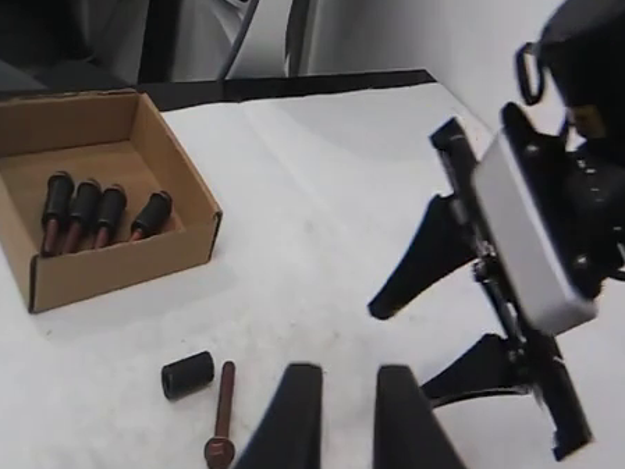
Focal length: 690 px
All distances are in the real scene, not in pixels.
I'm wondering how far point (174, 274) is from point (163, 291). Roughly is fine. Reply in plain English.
It comes to 17 mm.
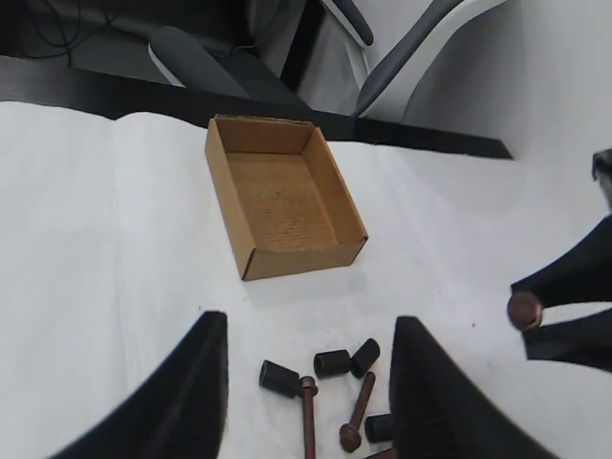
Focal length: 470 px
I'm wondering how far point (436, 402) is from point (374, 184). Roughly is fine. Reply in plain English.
It comes to 481 mm.
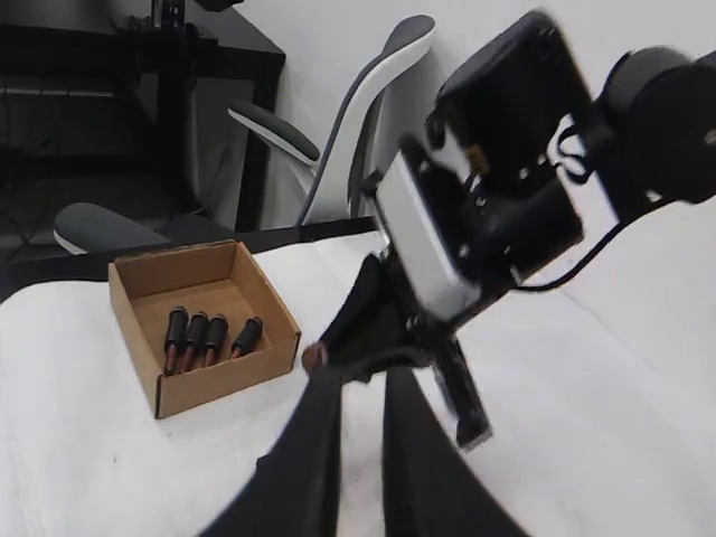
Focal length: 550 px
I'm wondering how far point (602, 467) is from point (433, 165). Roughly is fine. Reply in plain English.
It comes to 352 mm.
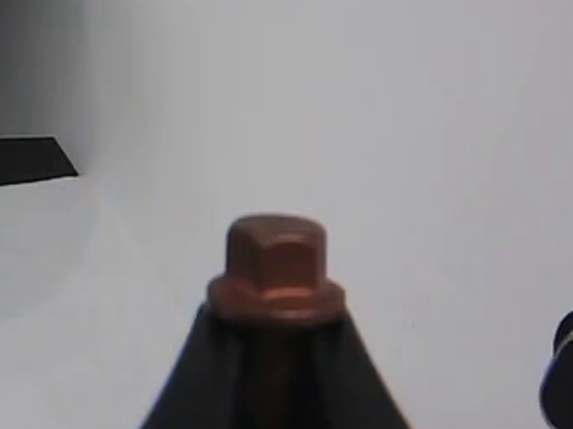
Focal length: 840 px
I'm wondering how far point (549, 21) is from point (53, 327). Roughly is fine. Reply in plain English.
It comes to 382 mm.
